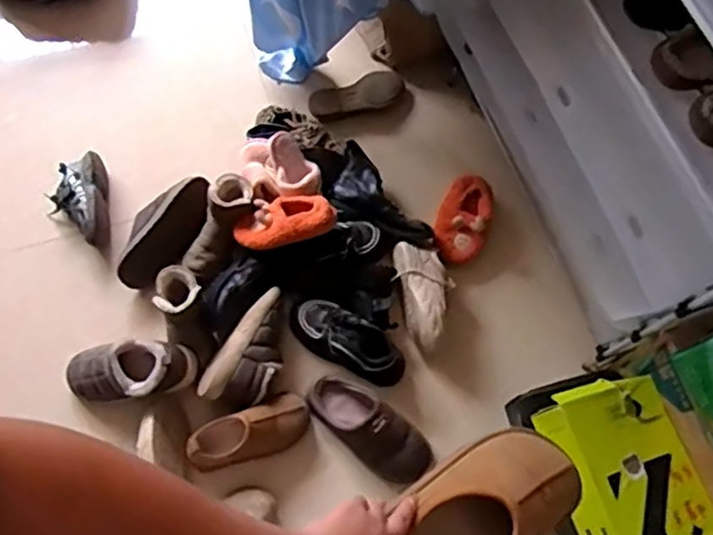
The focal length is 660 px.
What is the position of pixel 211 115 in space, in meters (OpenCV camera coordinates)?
(-0.380, -0.398, 1.709)

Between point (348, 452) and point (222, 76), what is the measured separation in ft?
3.360

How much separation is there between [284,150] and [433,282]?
45.9cm

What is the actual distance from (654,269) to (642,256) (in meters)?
0.028

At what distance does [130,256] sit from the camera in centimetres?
147.5

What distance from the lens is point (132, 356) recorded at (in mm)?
1362

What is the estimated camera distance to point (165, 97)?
176.0 cm

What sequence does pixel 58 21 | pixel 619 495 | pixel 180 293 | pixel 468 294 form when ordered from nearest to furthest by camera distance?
pixel 619 495
pixel 180 293
pixel 468 294
pixel 58 21

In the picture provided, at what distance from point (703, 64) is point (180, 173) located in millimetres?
1169

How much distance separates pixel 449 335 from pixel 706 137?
0.786m

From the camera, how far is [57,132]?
178.4 cm

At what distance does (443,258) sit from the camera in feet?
5.178

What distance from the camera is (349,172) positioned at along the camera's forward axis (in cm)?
156.0

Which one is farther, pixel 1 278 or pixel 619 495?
pixel 1 278

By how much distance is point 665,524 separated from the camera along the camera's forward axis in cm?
117.0

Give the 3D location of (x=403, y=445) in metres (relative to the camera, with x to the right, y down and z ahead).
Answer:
(0.095, 0.358, 1.372)

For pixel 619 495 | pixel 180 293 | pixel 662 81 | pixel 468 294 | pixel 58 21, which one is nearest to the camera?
pixel 662 81

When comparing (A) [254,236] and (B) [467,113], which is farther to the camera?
(B) [467,113]

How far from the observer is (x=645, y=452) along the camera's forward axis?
4.050 feet

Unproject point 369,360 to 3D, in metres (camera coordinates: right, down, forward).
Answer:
(0.028, 0.196, 1.427)

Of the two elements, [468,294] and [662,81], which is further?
[468,294]

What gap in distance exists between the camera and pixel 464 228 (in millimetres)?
1576

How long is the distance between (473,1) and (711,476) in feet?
3.255
